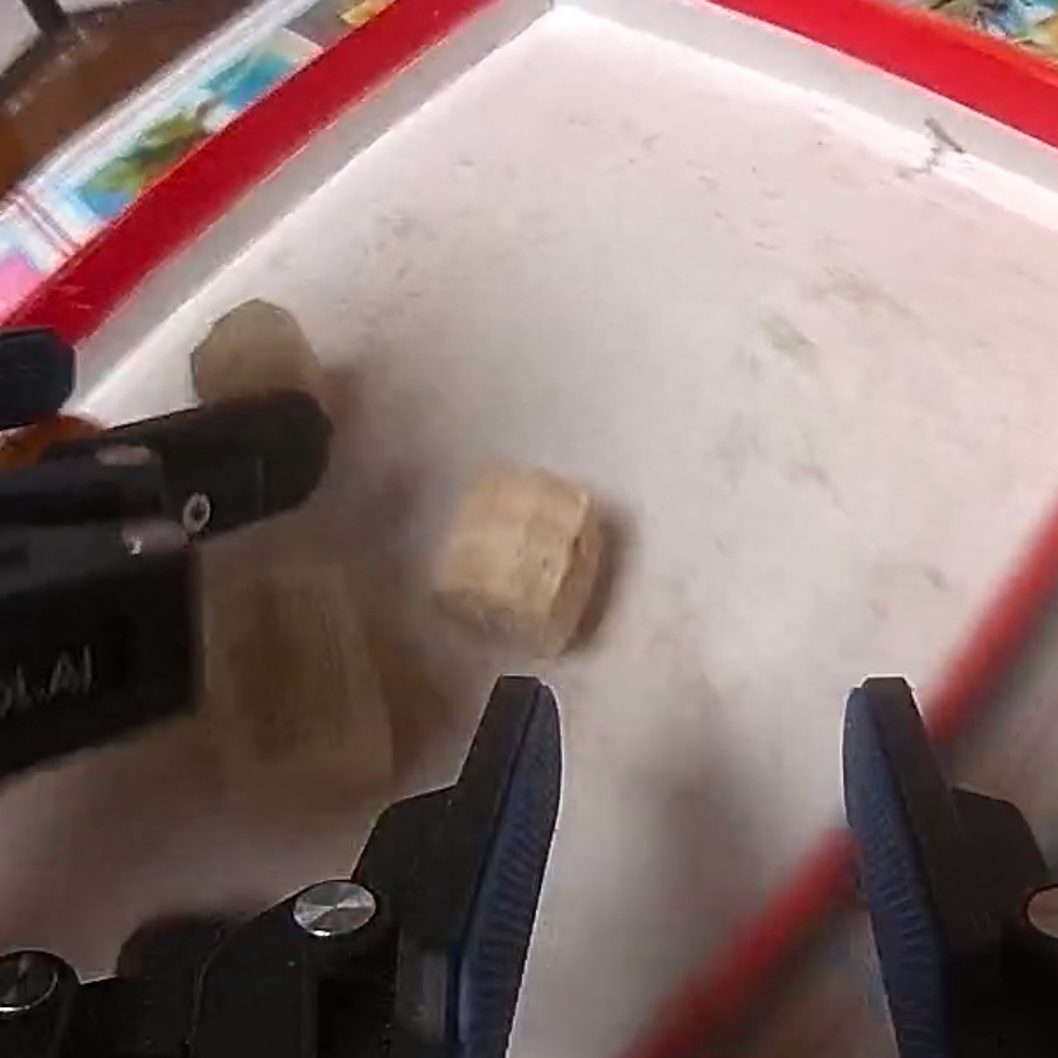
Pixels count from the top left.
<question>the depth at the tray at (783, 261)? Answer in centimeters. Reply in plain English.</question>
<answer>The distance between the lens and the tray at (783, 261) is 21.3 cm.</answer>
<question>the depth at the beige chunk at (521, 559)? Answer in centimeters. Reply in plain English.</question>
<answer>The distance between the lens and the beige chunk at (521, 559) is 15.9 cm.</answer>
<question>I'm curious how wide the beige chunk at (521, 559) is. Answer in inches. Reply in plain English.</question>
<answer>The beige chunk at (521, 559) is approximately 0.9 in in width.</answer>
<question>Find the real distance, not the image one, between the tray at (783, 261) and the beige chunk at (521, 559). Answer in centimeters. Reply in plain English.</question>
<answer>A string stretched from the tray at (783, 261) to the beige chunk at (521, 559) would measure 8.8 cm.</answer>
